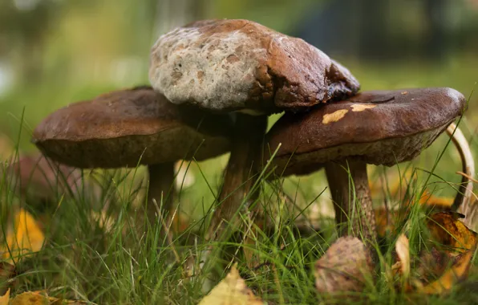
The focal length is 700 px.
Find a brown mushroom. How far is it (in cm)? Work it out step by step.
Pixel: (244, 88)
Endpoints: (167, 34), (295, 111)
Size in the image = sqrt((295 - 167)**2 + (111 - 34)**2) = 149 px
True size ~ 7.2 cm
Depth = focal length * true size / size in the image = 700 * 7.2 / 149 = 33.8 cm
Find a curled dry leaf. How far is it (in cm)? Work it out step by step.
Pixel: (446, 254)
Endpoints: (435, 293), (458, 213)
Size in the image = sqrt((458 - 435)**2 + (293 - 213)**2) = 83 px
True size ~ 3.6 cm
Depth = focal length * true size / size in the image = 700 * 3.6 / 83 = 30.4 cm
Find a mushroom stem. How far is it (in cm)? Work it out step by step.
Pixel: (240, 171)
Endpoints: (216, 238), (256, 116)
Size in the image = sqrt((256 - 216)**2 + (238 - 116)**2) = 128 px
True size ~ 7.0 cm
Depth = focal length * true size / size in the image = 700 * 7.0 / 128 = 38.3 cm
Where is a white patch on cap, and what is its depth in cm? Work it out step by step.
Pixel: (205, 67)
Endpoints: (150, 66), (256, 68)
Size in the image = sqrt((256 - 150)**2 + (68 - 66)**2) = 106 px
True size ~ 5.1 cm
Depth = focal length * true size / size in the image = 700 * 5.1 / 106 = 33.7 cm
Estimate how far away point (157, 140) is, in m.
0.372
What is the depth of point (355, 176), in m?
0.368
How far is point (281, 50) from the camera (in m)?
0.328
